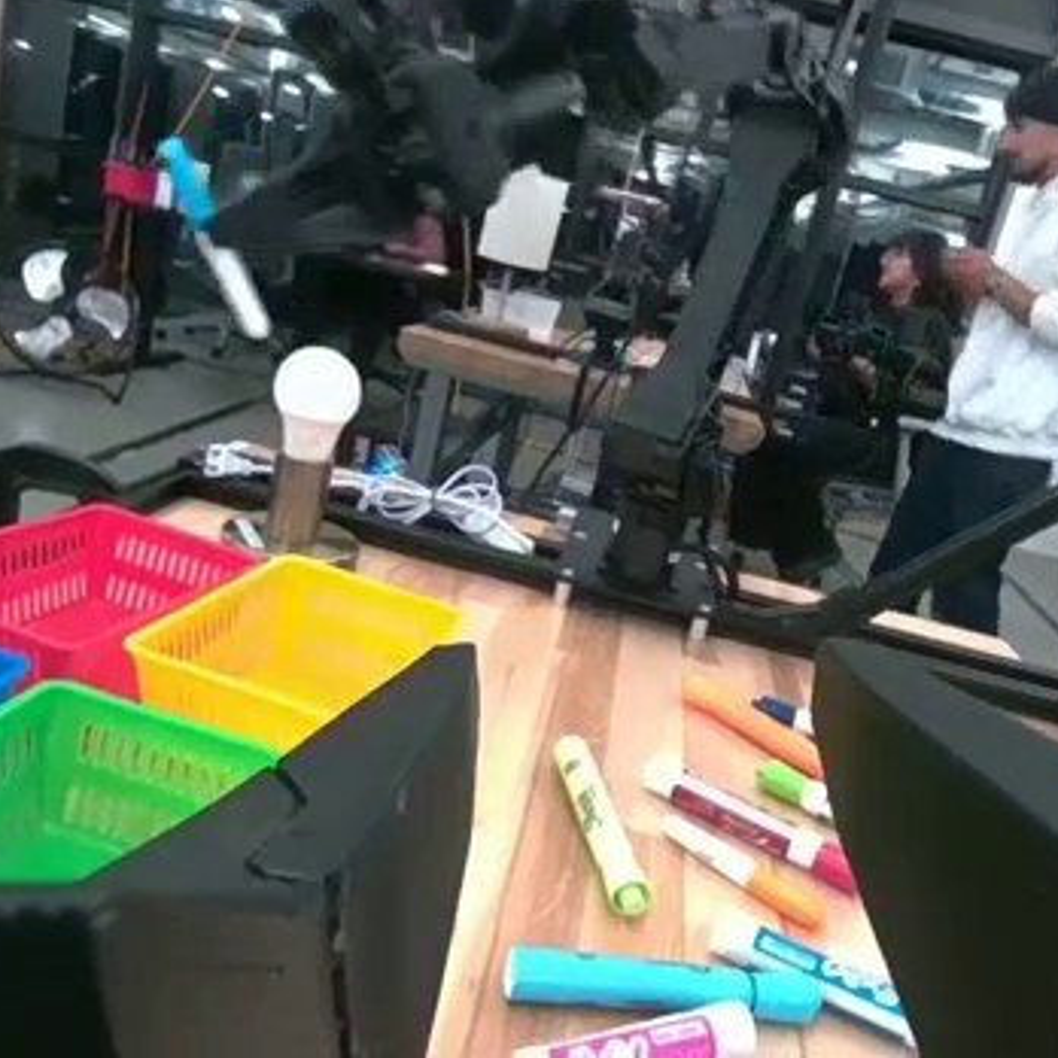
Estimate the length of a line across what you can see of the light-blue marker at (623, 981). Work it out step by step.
True size ≈ 12.4 cm
Endpoints: (505, 972), (823, 997)
Size in the image = sqrt((823 - 505)^2 + (997 - 972)^2) = 319 px
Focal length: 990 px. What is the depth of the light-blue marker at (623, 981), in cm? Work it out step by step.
Depth = focal length * true size / size in the image = 990 * 12.4 / 319 = 38.5 cm
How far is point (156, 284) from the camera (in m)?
4.579
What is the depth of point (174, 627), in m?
0.452
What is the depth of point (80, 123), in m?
4.444
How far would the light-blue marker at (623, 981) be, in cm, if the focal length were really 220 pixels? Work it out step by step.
Depth = focal length * true size / size in the image = 220 * 12.4 / 319 = 8.6 cm
